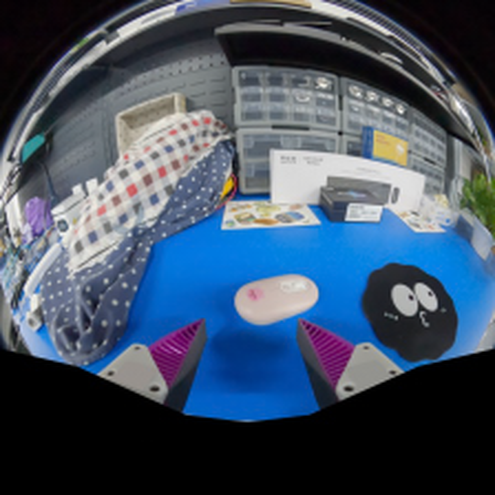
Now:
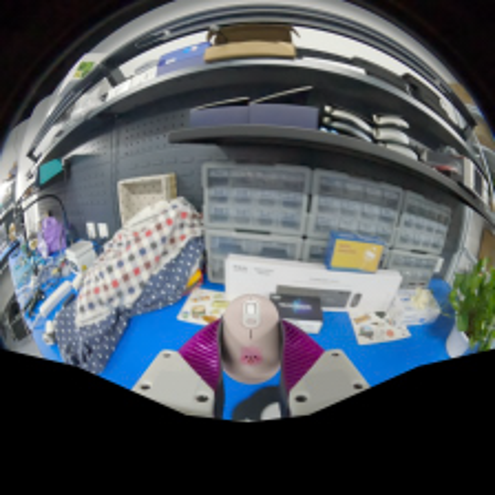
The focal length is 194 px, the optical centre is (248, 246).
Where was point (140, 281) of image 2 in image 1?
[166, 185]
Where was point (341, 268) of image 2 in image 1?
[381, 158]
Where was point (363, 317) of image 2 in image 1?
[403, 214]
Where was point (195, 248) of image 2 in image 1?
[226, 151]
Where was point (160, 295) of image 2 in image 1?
[193, 202]
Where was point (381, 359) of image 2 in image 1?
[437, 244]
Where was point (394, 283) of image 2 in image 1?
[421, 182]
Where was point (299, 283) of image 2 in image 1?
[348, 174]
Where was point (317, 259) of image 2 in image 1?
[354, 155]
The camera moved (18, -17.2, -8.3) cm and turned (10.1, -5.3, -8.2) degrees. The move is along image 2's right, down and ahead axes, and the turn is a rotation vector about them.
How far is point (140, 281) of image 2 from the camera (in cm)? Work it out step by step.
In image 1: (166, 185)
Lens distortion: too large to triangulate
Depth by eye ≈ 46.4 cm
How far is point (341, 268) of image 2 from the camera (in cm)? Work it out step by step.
In image 1: (381, 158)
Lens distortion: too large to triangulate
Depth by eye ≈ 46.8 cm
